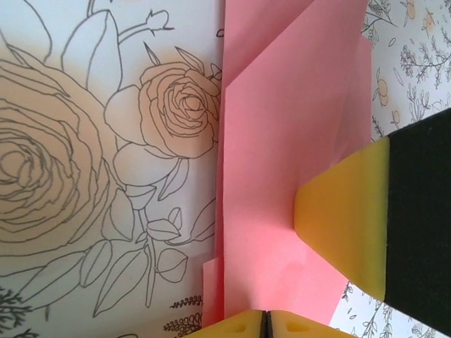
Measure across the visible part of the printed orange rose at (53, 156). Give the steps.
Physical span ≈ 4.0 cm
Edges: (53, 69), (53, 258)
Span in the image = 258 − 69 = 189 px
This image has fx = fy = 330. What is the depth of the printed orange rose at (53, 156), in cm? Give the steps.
Distance from the camera = focal length × physical span ÷ span in the image = 330 × 4.0 ÷ 189 = 7.0 cm
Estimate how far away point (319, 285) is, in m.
0.127
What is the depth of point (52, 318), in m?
0.069
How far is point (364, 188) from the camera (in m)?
0.074
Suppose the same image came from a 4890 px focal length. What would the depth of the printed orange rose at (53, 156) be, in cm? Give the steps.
Distance from the camera = focal length × physical span ÷ span in the image = 4890 × 4.0 ÷ 189 = 103.5 cm
